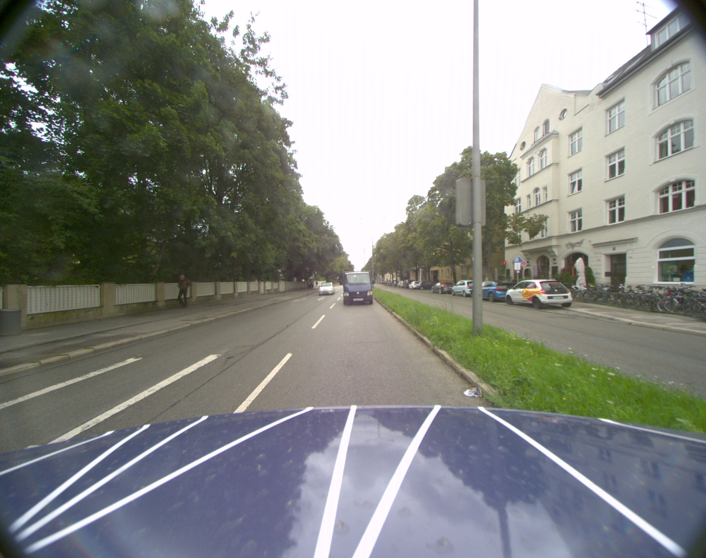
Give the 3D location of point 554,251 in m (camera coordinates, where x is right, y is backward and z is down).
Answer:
(19.33, -23.88, -2.93)

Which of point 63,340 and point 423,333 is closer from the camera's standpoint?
point 423,333

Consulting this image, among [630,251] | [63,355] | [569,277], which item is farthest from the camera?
[569,277]

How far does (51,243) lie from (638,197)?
103ft

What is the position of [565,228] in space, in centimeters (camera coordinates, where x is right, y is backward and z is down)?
(1969, -2317, -500)

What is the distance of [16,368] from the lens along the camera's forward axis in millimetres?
5223

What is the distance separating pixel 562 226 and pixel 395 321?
2363cm

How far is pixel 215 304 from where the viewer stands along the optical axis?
57.7 ft

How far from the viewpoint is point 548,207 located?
2441 cm

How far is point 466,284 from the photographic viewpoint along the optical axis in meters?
22.5

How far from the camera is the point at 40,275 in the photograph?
8.08m

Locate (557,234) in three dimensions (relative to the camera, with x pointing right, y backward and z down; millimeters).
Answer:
(19487, -23817, -4569)

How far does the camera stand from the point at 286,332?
8.46 meters

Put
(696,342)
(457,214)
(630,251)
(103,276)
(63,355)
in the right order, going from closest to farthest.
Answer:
(457,214), (63,355), (696,342), (103,276), (630,251)

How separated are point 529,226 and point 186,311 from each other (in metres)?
25.6

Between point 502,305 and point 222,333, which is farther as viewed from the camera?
point 502,305

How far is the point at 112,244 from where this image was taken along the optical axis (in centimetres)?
1037

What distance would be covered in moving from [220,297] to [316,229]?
83.6 ft

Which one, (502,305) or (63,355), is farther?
(502,305)

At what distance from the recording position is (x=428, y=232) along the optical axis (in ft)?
102

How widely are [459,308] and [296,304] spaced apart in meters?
11.2

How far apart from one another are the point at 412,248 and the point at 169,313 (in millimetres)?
36296

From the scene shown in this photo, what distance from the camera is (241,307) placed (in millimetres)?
16466
